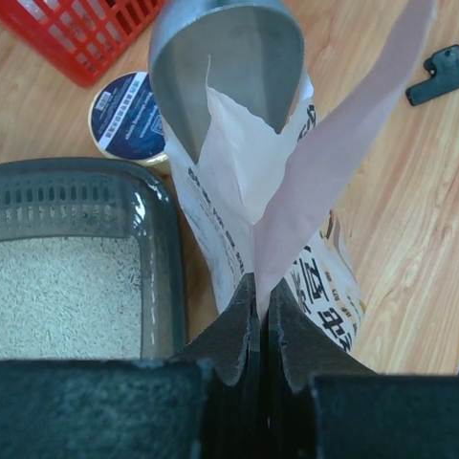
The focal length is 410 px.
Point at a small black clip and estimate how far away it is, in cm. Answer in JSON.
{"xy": [453, 74], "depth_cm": 43.7}
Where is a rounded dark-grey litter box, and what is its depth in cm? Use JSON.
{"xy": [71, 198], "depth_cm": 36.2}
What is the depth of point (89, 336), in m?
0.407
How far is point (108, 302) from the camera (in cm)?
41.3
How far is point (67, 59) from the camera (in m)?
0.398
